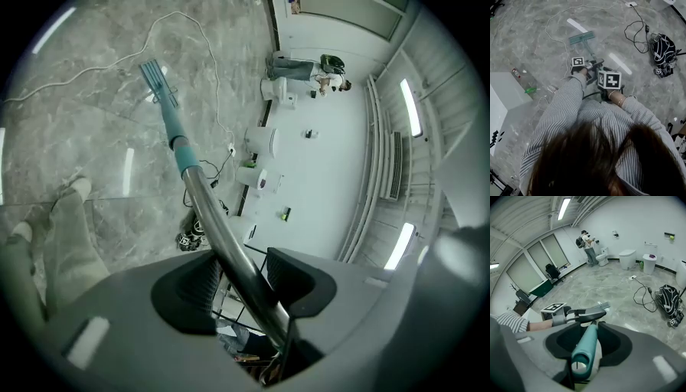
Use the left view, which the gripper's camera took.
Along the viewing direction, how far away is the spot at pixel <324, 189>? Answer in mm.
Looks like 2085 mm.
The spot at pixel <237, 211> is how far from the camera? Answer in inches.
Estimated at 101.8 in.
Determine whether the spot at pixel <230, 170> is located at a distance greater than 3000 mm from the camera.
no
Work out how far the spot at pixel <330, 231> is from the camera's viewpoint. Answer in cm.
Maybe 205.6 cm.
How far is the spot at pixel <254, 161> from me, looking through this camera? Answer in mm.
2443 mm.
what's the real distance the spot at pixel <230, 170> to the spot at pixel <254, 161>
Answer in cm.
~100.6 cm
